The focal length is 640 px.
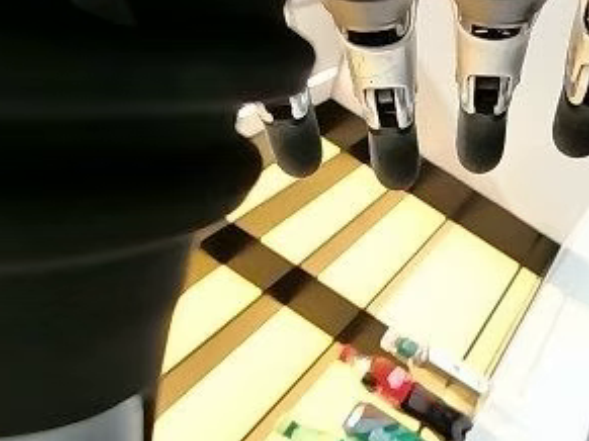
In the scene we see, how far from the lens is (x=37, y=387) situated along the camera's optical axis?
67mm

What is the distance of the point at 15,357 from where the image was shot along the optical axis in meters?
0.065

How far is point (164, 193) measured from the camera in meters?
0.066

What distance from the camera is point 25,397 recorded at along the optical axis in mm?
67

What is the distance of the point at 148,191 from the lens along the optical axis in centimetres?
6.6

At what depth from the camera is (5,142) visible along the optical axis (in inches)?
2.36

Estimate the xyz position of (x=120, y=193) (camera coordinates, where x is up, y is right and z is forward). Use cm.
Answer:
(0.2, -1.6, 6.4)

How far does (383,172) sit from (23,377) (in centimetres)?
14.7

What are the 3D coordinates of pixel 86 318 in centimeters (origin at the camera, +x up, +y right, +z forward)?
(-1.0, -2.0, 6.7)

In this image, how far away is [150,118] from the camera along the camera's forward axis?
6.4 cm

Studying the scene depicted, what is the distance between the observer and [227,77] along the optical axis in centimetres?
6.7

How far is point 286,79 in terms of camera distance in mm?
72

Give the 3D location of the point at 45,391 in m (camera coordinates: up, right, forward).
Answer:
(-0.017, -0.025, 0.067)
